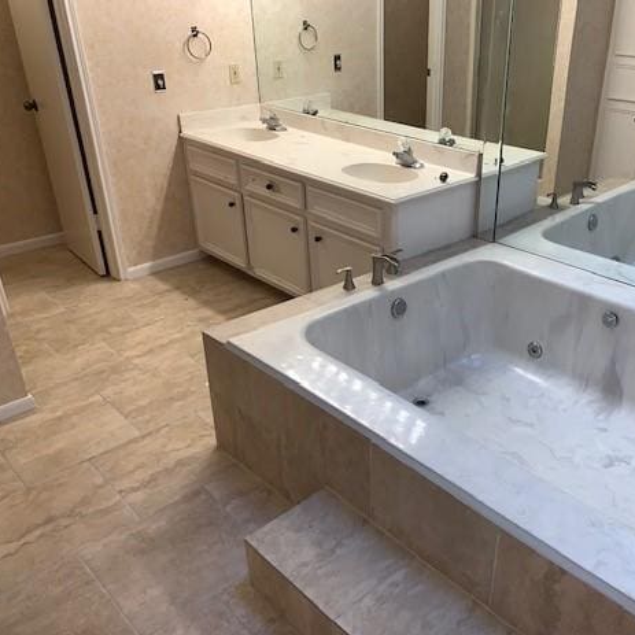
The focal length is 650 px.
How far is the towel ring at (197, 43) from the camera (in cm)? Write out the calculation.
Opposite edges: (197, 26), (197, 60)
True size ≈ 18.7 cm
Size in the image = 60 − 26 = 34 px
Depth = focal length × true size / size in the image = 650 × 18.7 / 34 = 357.5 cm
